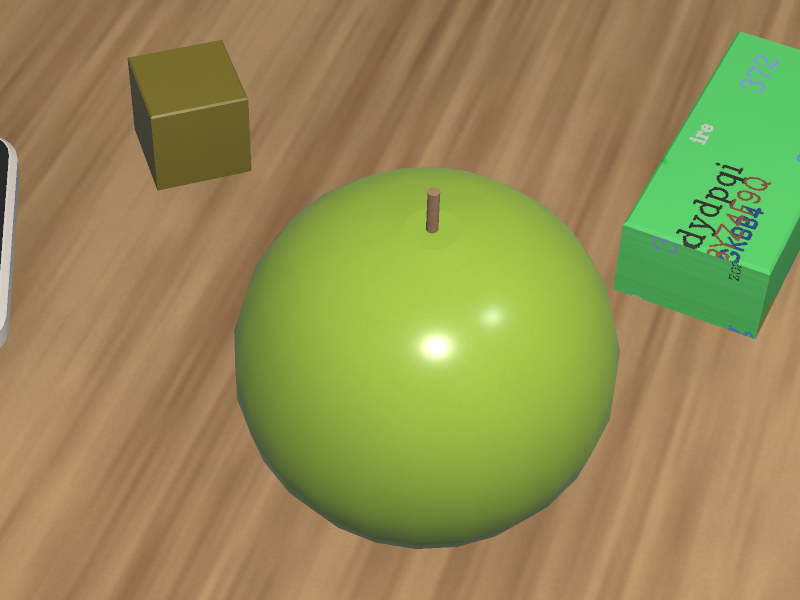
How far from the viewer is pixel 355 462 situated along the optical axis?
0.382 meters

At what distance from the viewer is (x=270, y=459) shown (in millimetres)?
400

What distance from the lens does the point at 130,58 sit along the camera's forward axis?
501 millimetres

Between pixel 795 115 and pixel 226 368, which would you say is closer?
pixel 226 368

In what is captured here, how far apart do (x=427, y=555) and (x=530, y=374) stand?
0.065m

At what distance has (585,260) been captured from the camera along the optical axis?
1.315ft

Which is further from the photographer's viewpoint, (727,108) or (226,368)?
(727,108)

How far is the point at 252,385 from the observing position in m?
0.395

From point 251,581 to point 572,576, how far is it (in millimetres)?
70

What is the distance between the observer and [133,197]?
1.645 ft

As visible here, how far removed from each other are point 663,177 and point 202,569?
15.1 cm

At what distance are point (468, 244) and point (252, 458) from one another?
88 mm

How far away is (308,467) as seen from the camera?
38.9cm

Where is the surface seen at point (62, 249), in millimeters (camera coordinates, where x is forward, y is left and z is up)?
(488, 85, 13)

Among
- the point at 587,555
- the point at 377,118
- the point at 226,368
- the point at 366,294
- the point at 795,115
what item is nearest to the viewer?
the point at 366,294

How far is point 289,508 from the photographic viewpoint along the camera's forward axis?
432mm

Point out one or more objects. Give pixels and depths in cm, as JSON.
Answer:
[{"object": "box", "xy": [724, 196], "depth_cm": 47.2}]

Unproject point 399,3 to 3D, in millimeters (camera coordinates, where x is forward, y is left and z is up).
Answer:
(561, 0, 86)
